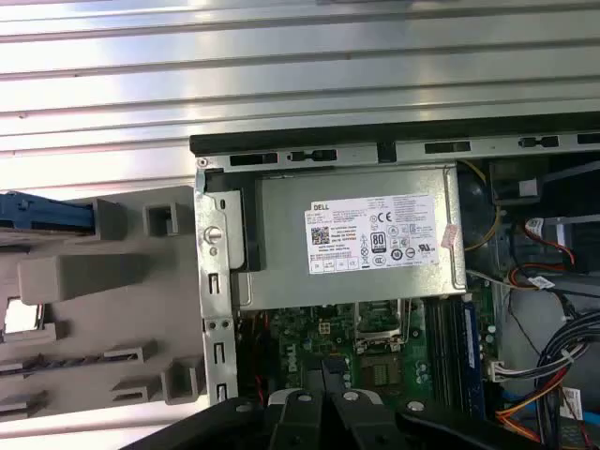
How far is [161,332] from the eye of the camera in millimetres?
365

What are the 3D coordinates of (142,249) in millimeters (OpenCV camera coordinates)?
(-155, 19, 367)

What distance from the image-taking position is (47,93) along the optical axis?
0.378 m

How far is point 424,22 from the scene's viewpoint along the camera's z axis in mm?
387

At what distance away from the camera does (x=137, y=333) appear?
36.3 cm

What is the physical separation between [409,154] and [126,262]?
264 millimetres

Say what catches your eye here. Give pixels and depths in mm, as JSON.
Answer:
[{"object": "labelled power supply", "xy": [356, 235], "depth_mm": 220}, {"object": "green motherboard", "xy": [319, 342], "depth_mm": 356}, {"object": "holder", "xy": [95, 282], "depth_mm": 272}]

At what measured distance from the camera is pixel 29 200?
251 mm

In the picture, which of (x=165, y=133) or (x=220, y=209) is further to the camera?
(x=165, y=133)

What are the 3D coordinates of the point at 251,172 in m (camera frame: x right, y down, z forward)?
(-0.026, -0.033, 0.210)

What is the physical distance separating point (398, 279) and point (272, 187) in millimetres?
92

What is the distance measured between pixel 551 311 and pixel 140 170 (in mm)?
447

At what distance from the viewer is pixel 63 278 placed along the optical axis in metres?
0.229

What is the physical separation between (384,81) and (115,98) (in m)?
0.278

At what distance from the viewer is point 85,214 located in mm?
321

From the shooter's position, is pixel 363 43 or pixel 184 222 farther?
pixel 363 43

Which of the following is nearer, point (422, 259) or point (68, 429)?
point (422, 259)

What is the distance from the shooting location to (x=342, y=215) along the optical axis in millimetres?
220
